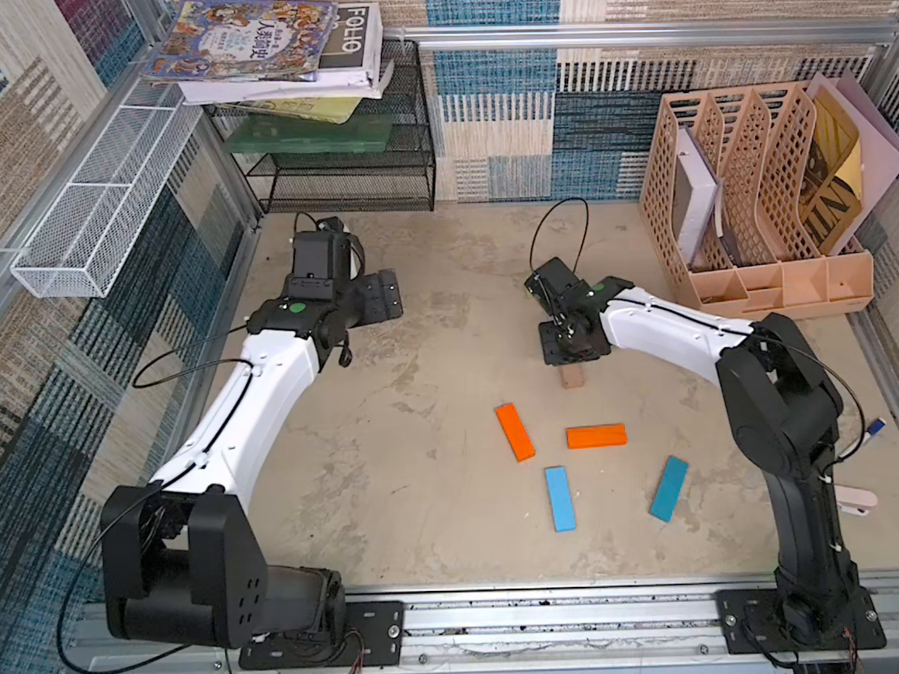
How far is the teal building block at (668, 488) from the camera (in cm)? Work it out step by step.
Actual size ~ 9.3 cm
Endpoints: (658, 519), (679, 458)
Apparent size = sqrt((679 - 658)**2 + (519 - 458)**2) = 65 px
Focal length ~ 590 px
Depth = focal length * actual size / apparent size = 590 * 9.3 / 65 = 84.4 cm
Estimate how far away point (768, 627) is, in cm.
74.7
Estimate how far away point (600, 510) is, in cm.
84.8
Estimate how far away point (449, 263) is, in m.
1.148
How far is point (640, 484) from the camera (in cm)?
87.0
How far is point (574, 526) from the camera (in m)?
0.828
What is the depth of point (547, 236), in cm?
118.7
